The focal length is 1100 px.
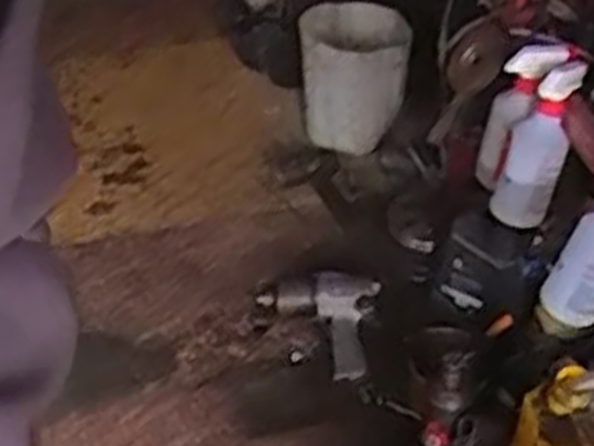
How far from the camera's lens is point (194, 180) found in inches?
76.79

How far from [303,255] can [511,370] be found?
1.265 feet

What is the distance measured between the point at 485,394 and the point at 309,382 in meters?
0.246

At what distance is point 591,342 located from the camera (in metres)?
1.429

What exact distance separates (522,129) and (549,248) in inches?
15.65

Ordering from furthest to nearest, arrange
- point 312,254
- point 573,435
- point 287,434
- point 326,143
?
point 326,143 > point 312,254 > point 287,434 > point 573,435

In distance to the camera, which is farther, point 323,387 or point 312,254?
point 312,254

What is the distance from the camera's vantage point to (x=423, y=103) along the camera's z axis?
178.6 cm

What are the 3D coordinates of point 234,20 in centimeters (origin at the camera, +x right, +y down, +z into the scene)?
(-12.1, -39.5, 215.6)

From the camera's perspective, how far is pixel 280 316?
63.12 inches

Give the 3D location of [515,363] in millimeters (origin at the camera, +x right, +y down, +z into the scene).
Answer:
(300, 193, 1505)

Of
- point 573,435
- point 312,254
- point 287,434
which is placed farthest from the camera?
point 312,254

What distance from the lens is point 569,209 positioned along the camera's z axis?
153.8 cm

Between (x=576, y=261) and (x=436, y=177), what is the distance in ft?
1.765

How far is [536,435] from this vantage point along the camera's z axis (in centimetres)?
118.6

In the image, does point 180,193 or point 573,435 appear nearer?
point 573,435

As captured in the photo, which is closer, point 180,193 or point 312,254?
point 312,254

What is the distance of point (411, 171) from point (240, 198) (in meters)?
0.305

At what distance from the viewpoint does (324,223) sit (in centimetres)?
178.0

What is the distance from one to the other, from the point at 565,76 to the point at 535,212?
18.6 cm

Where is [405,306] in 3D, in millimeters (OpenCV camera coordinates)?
(157, 122, 1600)

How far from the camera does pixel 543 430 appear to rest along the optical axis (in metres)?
1.172

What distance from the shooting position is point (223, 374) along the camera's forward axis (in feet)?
5.091
